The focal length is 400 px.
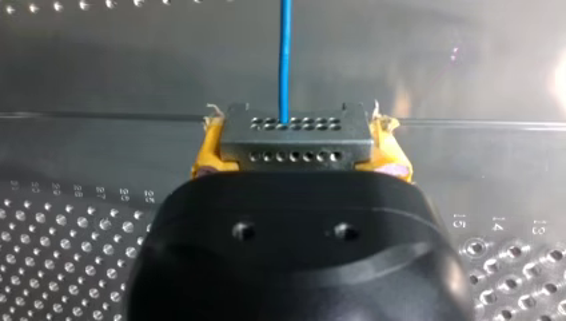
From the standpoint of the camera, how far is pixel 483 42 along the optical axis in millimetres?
199

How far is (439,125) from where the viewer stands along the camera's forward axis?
21.5 cm

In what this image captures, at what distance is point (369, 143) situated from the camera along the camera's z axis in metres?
0.122

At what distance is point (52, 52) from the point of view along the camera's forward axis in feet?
0.886

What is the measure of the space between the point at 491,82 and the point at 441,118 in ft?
0.096

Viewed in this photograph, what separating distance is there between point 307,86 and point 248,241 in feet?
0.547

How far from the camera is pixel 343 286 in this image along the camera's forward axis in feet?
0.219

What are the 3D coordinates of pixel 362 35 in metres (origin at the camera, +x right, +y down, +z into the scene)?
(0.043, -0.069, 0.214)

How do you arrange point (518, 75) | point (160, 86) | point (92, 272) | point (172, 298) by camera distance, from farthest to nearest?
point (92, 272)
point (160, 86)
point (518, 75)
point (172, 298)

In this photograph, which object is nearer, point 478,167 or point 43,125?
point 478,167

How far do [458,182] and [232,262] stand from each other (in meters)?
0.183

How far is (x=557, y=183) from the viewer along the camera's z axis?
206mm

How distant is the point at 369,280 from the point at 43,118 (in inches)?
11.48

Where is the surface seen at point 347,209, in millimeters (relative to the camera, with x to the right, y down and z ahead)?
(13, 9, 81)

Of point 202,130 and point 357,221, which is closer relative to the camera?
point 357,221

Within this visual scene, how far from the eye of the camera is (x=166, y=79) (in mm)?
252

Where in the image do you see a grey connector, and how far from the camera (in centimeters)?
(294, 134), 12.6 centimeters

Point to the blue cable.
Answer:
(286, 60)

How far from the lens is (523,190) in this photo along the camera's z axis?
212 mm
